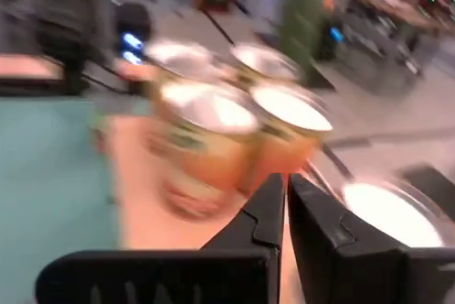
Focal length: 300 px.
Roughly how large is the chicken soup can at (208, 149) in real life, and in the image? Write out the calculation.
Real span ≈ 10.8 cm
Edges: (202, 216), (214, 86)
Apparent span = √((214 - 202)² + (216 - 86)²) = 131 px
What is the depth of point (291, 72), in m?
0.308
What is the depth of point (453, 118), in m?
3.233
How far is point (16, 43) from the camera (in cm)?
215.2
